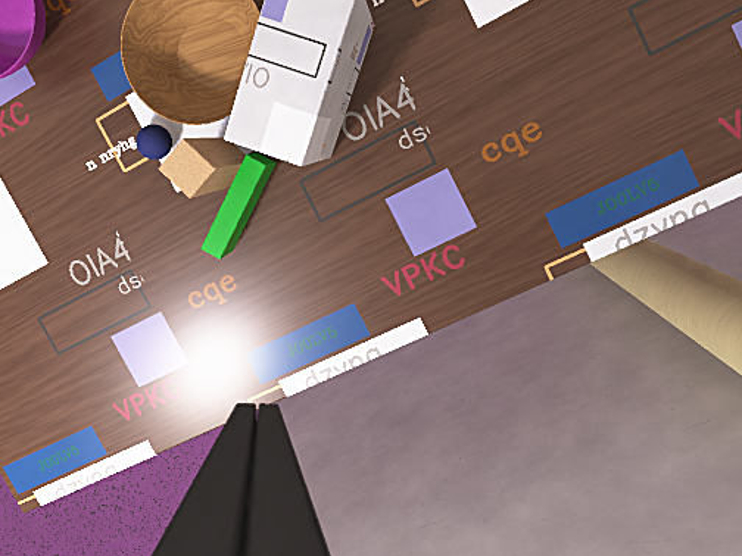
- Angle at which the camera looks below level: 76 degrees
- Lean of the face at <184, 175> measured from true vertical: 90 degrees
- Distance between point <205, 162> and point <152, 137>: 12.3 cm
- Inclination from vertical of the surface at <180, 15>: 38 degrees
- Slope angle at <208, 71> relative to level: 0 degrees
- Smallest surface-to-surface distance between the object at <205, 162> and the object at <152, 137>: 3.4 cm
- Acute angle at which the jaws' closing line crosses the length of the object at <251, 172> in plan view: 64 degrees
